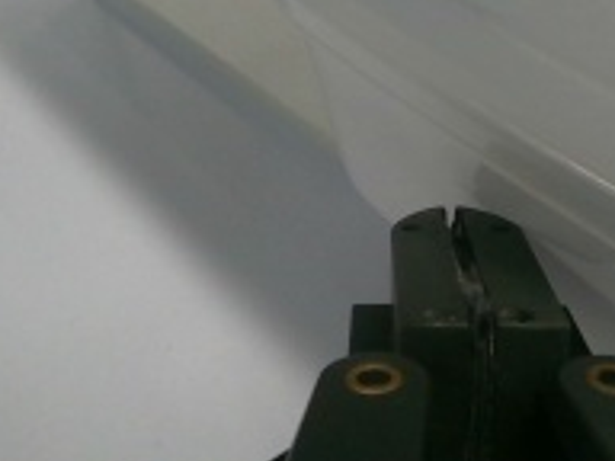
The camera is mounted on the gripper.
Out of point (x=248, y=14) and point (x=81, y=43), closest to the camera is point (x=248, y=14).
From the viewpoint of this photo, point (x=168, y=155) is 20.8 cm away.
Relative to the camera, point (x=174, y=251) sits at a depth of 18.7 cm.
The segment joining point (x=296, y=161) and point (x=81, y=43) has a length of 10.0 cm.
